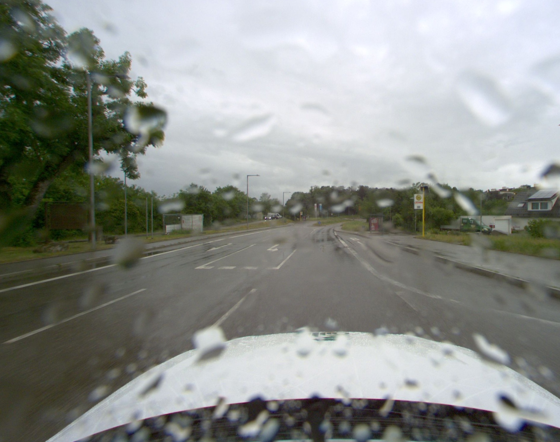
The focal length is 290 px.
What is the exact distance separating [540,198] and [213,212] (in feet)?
177

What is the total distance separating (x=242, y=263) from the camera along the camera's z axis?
10109 mm

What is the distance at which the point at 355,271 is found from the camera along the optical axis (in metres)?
8.09

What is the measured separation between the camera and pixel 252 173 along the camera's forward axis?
45221 mm

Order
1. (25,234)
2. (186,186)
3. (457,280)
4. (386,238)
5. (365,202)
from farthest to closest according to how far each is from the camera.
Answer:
(365,202), (186,186), (386,238), (25,234), (457,280)

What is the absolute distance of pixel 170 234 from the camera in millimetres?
24314

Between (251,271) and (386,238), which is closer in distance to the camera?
(251,271)

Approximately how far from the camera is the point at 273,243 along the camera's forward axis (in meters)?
18.8

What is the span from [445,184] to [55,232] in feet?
218

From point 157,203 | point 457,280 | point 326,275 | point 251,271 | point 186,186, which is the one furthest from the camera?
point 186,186

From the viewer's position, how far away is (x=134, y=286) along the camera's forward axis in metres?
7.15

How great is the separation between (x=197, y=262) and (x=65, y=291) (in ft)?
14.3

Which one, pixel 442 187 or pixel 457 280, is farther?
pixel 442 187

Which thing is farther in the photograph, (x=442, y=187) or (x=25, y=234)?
(x=442, y=187)

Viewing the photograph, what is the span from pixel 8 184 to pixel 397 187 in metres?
54.6

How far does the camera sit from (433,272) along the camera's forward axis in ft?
24.4

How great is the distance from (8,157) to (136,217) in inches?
811

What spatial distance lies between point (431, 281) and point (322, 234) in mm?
63532

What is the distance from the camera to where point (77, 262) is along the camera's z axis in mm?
12035

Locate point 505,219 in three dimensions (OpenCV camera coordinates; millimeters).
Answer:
(31568, -259, 36303)

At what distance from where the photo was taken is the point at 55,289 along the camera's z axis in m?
6.94

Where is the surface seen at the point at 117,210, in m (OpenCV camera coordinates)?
(-17.26, -1.13, 34.66)

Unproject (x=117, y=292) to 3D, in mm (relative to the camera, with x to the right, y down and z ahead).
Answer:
(-3265, 1458, 6538)
